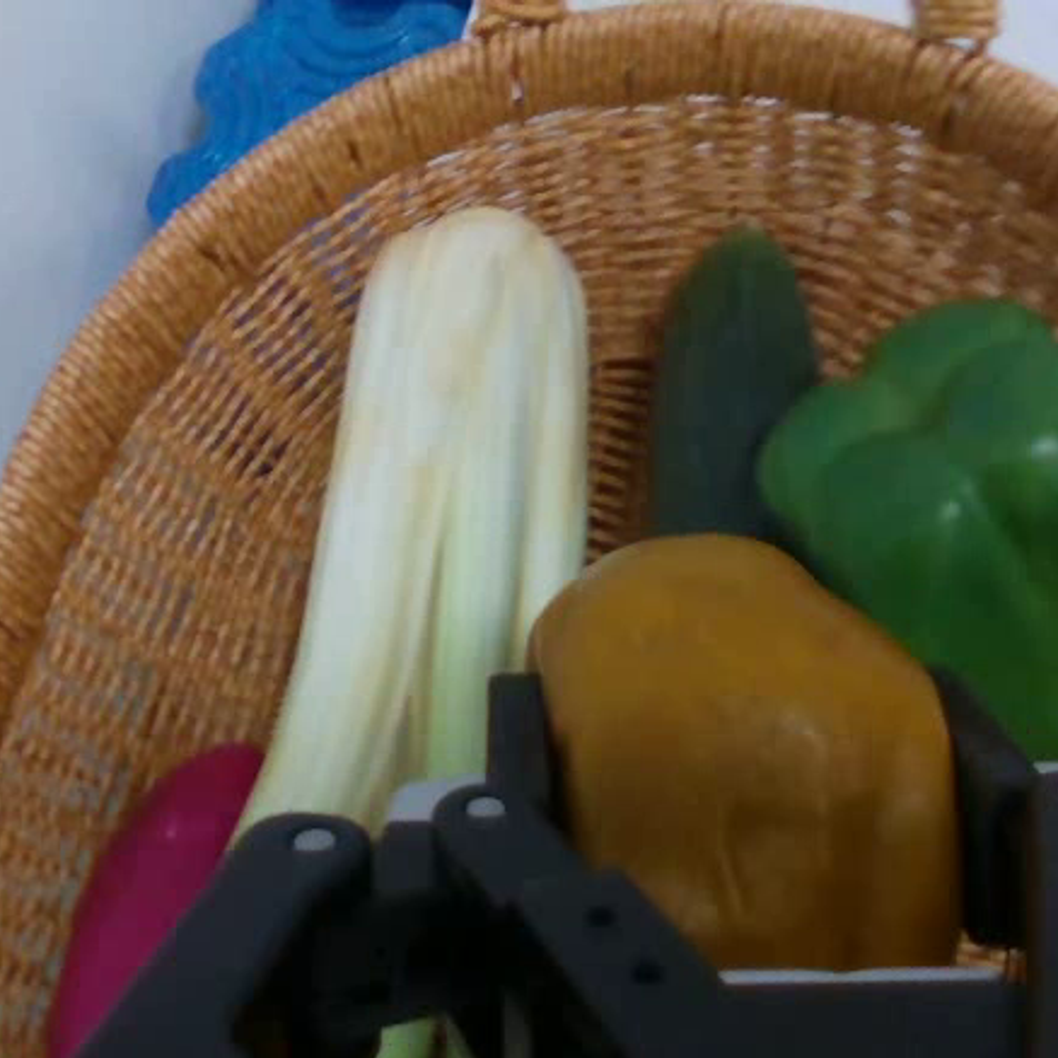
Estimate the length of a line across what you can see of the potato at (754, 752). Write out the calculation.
Physical size ~ 4.4 cm
Opposite edges: (564, 763), (950, 742)
Size in the image = sqrt((950 - 564)**2 + (763 - 742)**2) = 387 px
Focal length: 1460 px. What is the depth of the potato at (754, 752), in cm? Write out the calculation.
Distance = focal length * physical size / size in the image = 1460 * 4.4 / 387 = 16.6 cm
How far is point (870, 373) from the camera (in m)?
0.278
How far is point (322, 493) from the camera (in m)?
0.379
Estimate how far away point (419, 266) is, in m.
0.339
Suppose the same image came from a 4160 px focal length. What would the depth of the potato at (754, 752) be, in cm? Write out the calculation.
Distance = focal length * physical size / size in the image = 4160 * 4.4 / 387 = 47.3 cm
